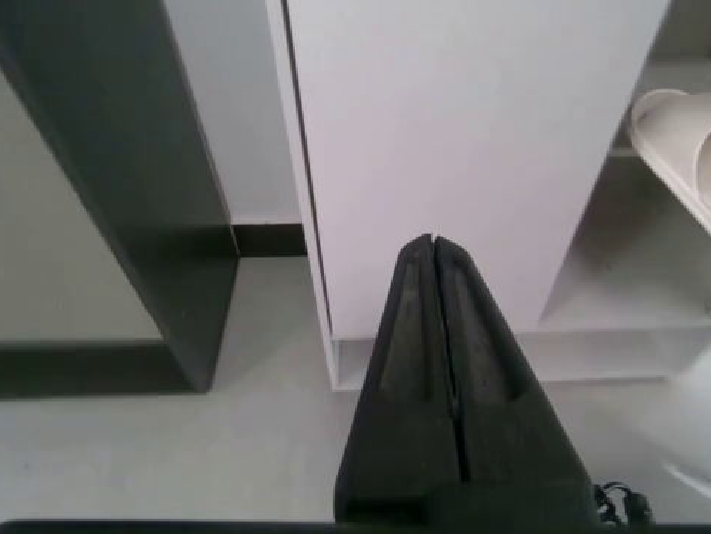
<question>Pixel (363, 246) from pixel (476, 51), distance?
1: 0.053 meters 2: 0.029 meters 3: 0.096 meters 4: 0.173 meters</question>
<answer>4</answer>
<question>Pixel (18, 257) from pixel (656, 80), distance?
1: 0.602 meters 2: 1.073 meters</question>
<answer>1</answer>
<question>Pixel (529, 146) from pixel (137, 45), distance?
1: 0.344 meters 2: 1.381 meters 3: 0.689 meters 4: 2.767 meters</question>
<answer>1</answer>
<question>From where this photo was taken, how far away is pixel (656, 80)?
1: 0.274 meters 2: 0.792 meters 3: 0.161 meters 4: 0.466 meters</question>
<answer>4</answer>
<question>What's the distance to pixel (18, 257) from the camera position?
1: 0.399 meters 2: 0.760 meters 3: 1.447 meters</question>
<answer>1</answer>
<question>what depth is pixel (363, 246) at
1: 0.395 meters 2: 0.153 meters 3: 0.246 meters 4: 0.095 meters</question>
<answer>1</answer>
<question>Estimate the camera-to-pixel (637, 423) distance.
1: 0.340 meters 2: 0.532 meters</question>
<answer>2</answer>
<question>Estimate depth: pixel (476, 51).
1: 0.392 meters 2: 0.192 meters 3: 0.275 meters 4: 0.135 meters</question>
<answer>3</answer>
